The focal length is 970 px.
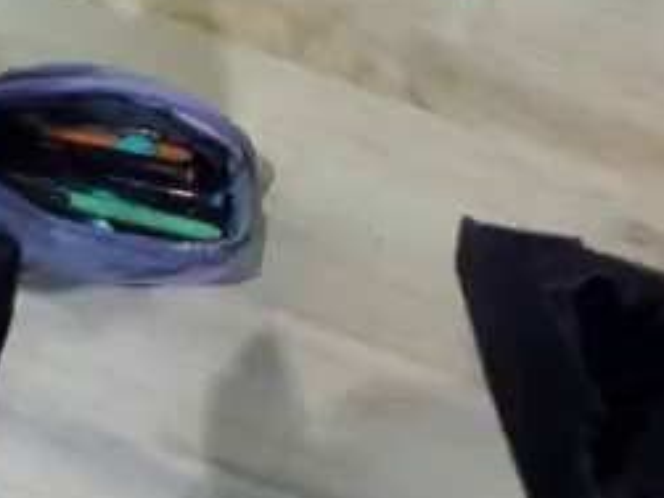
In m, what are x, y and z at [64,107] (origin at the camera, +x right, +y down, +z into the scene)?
(-0.133, -0.071, 0.469)

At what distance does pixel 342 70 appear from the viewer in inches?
21.99

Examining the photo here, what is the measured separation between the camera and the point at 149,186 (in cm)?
50.9

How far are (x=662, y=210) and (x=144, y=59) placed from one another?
305 mm

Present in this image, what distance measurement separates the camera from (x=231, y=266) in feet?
1.771

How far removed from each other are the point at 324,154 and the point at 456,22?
111 millimetres

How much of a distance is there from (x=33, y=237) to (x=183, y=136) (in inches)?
3.51

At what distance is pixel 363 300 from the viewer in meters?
0.543

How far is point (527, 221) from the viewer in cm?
55.4

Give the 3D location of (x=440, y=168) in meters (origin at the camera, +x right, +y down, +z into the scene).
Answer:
(0.060, -0.046, 0.555)

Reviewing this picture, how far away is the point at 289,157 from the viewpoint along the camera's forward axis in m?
0.550

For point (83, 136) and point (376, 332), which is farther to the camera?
point (376, 332)

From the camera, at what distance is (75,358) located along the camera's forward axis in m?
0.528

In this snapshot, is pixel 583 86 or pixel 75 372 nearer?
pixel 75 372

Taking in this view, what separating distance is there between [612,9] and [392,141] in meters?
0.151

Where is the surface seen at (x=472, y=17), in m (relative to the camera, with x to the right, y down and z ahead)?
(0.081, -0.136, 0.568)

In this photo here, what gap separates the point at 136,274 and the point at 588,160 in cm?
26.2

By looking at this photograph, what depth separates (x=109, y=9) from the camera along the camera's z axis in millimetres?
554

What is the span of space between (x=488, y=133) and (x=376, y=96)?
0.217 feet

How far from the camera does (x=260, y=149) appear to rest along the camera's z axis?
550mm
